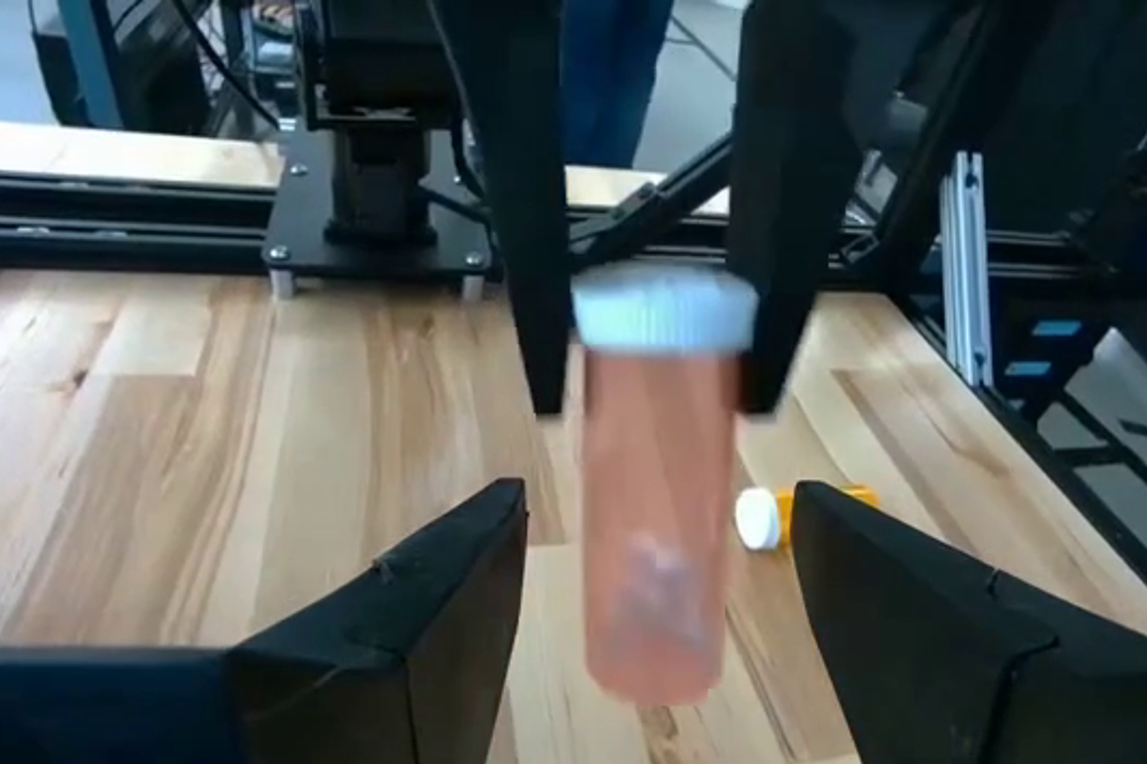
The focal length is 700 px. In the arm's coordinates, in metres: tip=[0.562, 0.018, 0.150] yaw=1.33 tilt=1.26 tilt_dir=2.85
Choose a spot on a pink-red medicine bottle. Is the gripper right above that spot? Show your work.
Pink-red medicine bottle: pixel (655, 536)
Where the gripper would land: (673, 514)
Offset right in the image ≈ -0.004 m
Offset up in the image ≈ -0.006 m
Image right, in the arm's axes = (cos(yaw), sin(yaw)) = (cos(1.33), sin(1.33)) = (0.238, 0.971)
Image up, in the arm's axes = (-sin(yaw), cos(yaw)) = (-0.971, 0.238)
Move = offset right × image right + offset up × image up = -0.004 × (0.238, 0.971) + (-0.006) × (-0.971, 0.238) = (0.005, -0.005) m
Goal = tip + move = (0.562, 0.018) + (0.005, -0.005) = (0.567, 0.013) m
Length of the move = √(0.005² + (-0.005)²) = 0.007 m
Lined up (within 0.02 m)? 0.007 < 0.02, so yes
